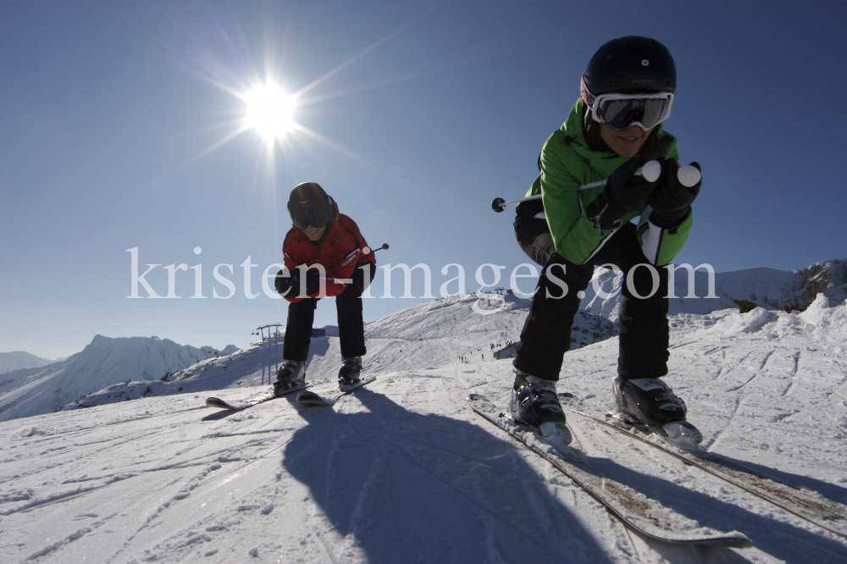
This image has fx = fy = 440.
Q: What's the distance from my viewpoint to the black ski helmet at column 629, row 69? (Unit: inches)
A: About 46.0 inches from the camera.
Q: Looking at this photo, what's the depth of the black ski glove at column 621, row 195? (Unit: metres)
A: Close to 1.031 metres.
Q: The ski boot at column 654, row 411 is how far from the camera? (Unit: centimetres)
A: 114.1 centimetres from the camera.
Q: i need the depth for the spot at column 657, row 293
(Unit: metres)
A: 1.217 metres from the camera.
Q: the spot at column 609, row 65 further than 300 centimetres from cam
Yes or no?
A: no
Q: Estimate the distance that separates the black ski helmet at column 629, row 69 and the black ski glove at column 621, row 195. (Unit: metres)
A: Close to 0.394 metres.
